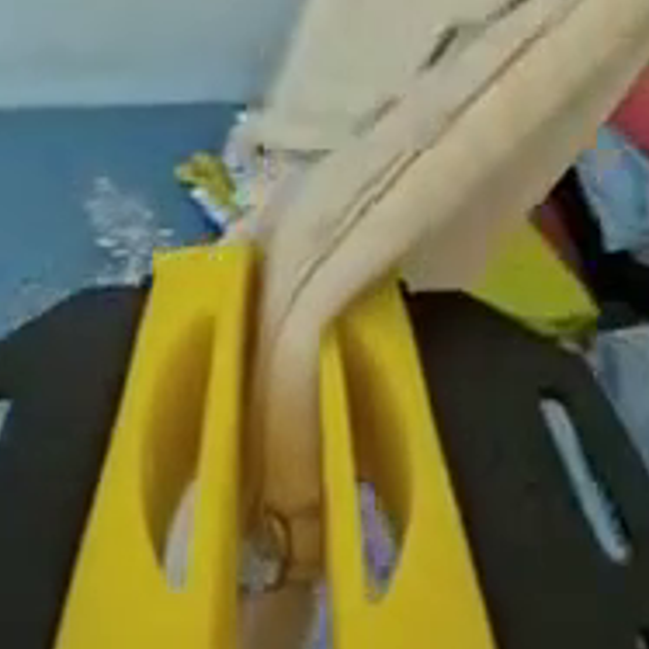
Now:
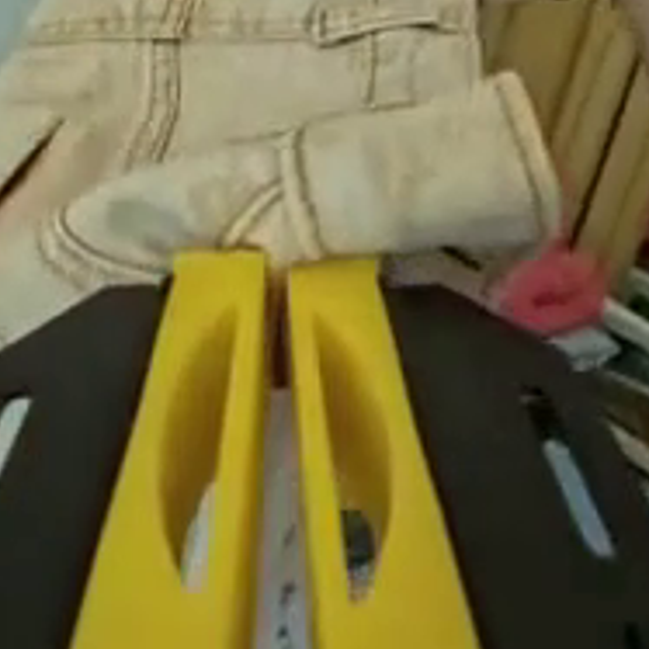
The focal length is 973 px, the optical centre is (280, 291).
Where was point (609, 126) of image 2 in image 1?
out of view
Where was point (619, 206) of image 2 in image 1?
out of view
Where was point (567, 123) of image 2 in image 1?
out of view
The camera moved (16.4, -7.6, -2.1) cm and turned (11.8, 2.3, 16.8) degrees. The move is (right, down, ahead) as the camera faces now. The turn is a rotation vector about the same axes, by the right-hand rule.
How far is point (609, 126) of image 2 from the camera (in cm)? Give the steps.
In image 1: out of view, so can't triangulate
Estimated depth ≈ 132.9 cm
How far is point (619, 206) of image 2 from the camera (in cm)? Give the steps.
In image 1: out of view, so can't triangulate
Estimated depth ≈ 133.7 cm
